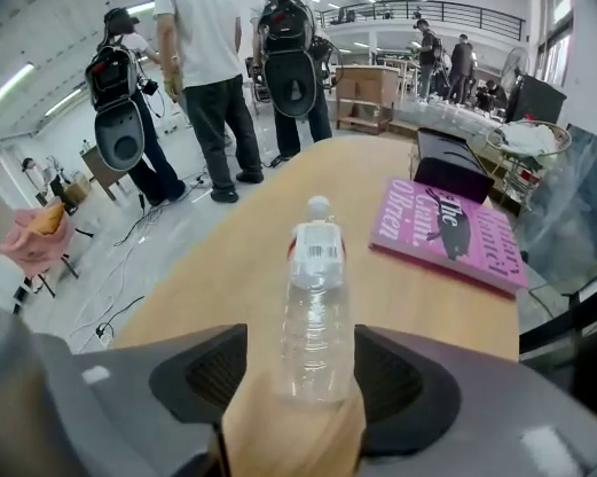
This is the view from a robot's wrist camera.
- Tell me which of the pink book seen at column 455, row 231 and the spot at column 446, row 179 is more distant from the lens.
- The spot at column 446, row 179
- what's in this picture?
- A wrist-camera view of a clear plastic bottle between two dark gripper fingers at a wooden table, with a pink book and a black object on it and people standing in a large room behind.
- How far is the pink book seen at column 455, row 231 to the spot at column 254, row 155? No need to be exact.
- 1264 millimetres
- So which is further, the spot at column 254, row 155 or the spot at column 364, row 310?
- The spot at column 254, row 155
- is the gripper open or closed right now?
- It's open, with the fingers apart on either side of the bottle.
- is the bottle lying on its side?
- No, it's standing upright.
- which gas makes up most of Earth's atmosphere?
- Nitrogen
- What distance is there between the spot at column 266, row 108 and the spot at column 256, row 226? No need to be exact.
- 4307 millimetres
